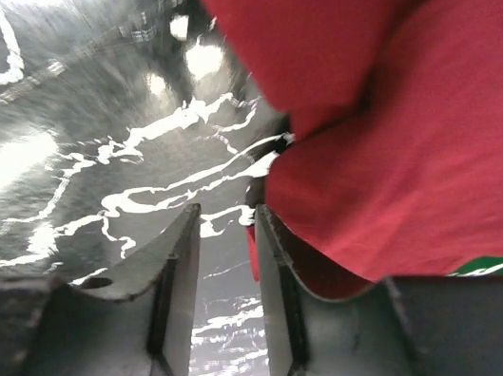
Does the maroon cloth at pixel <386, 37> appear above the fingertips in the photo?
yes
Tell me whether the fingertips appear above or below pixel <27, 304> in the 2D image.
above
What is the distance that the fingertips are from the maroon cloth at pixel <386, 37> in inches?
3.3
